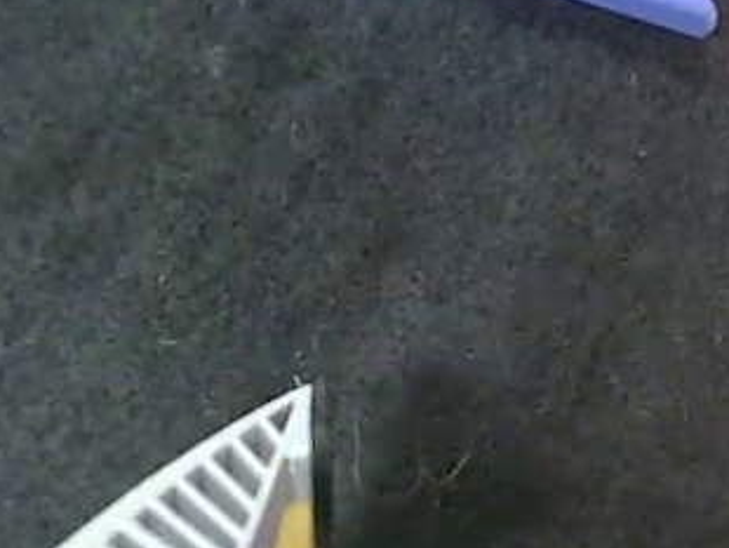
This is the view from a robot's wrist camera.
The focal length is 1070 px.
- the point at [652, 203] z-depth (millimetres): 139
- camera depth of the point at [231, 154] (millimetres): 143
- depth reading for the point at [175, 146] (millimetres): 143
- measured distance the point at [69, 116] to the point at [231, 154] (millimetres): 23
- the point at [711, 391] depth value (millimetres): 137
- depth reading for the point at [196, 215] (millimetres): 142
